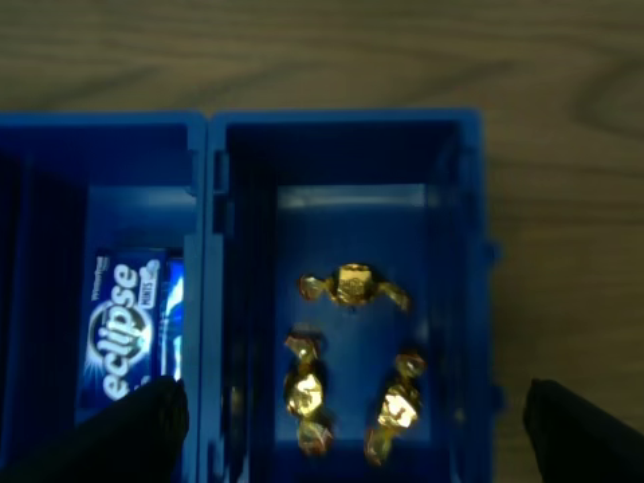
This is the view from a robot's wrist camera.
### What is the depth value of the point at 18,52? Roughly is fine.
10 in.

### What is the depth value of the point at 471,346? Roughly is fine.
6 in.

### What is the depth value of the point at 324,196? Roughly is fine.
9 in.

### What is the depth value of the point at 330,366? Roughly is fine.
9 in.

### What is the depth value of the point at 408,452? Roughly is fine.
8 in.

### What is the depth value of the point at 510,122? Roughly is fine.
9 in.

